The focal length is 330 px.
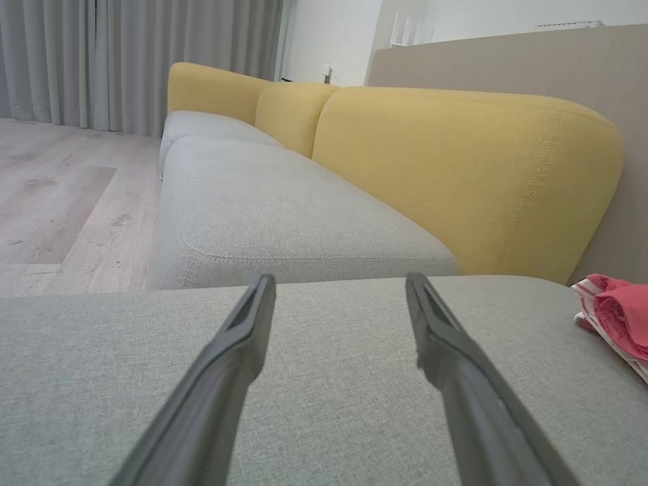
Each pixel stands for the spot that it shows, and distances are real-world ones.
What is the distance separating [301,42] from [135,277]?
94.20 inches

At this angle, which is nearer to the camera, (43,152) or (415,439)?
(415,439)

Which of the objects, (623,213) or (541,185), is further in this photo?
(623,213)

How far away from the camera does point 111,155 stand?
86.24 inches

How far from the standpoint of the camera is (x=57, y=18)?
258.3 cm

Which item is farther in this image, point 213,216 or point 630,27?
point 630,27

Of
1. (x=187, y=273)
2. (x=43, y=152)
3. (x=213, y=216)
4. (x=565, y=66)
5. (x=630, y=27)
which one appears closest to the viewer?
(x=187, y=273)

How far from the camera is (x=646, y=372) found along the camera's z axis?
0.262 meters

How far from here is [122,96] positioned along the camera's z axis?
2.938m

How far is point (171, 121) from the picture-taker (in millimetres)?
1870

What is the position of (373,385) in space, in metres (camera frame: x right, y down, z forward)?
(0.033, 0.096, 0.215)

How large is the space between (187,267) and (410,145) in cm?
69.4

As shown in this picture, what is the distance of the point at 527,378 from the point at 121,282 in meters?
0.995

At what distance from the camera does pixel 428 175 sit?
2.734ft

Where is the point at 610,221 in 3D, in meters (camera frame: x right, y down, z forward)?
(0.663, -0.051, 0.720)

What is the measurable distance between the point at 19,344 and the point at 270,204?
1.479 feet

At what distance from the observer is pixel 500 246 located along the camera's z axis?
2.173ft

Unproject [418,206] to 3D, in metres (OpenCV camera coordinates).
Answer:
(0.248, -0.095, 0.858)

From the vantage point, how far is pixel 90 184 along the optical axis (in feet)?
5.274

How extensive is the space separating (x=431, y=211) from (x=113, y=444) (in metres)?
0.775

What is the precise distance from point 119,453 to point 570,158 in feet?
2.497

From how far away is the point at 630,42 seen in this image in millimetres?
699

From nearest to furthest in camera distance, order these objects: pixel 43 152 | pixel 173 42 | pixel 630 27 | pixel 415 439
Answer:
pixel 415 439 → pixel 630 27 → pixel 43 152 → pixel 173 42
